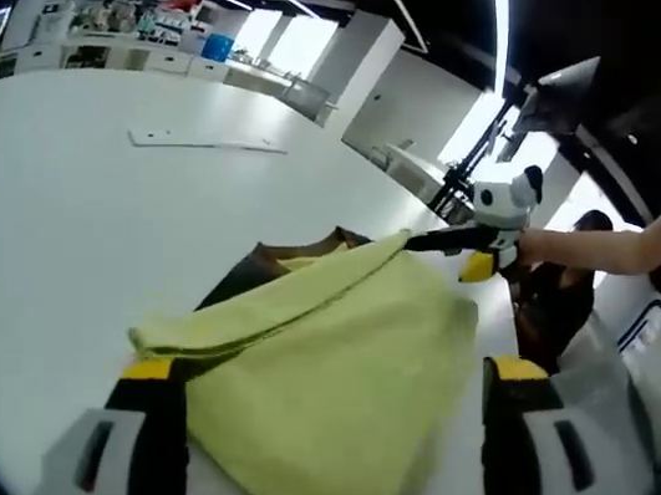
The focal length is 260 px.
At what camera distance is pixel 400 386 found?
18.3 cm

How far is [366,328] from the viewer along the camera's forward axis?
21.6cm

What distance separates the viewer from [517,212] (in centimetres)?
28.3

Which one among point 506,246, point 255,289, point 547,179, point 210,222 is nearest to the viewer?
point 255,289

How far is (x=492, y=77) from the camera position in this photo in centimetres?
324.8

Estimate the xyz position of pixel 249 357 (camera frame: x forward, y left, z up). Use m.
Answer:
(0.142, 0.048, -0.066)

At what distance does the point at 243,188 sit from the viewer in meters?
0.30

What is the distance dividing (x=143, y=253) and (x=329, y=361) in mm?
155

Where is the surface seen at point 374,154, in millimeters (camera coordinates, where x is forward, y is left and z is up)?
(3153, -550, 1175)

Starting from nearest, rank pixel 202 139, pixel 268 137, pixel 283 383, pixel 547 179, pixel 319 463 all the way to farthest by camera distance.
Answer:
pixel 319 463
pixel 283 383
pixel 202 139
pixel 268 137
pixel 547 179

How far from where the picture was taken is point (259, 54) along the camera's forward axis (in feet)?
16.03

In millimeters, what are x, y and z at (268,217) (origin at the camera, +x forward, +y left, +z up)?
(278, 67, 33)

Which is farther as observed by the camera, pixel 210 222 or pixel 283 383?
pixel 210 222

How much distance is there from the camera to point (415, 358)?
0.711 ft

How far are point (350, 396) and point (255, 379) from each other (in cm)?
6.6

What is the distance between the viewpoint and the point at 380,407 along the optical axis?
15.9cm

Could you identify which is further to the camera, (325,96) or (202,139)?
(325,96)

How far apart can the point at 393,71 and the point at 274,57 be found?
107.49 inches

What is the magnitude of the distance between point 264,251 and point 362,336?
0.11m

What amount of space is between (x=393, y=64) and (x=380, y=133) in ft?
5.20

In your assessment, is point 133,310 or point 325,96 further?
point 325,96

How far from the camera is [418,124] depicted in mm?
4417

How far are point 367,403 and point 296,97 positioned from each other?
10.093ft
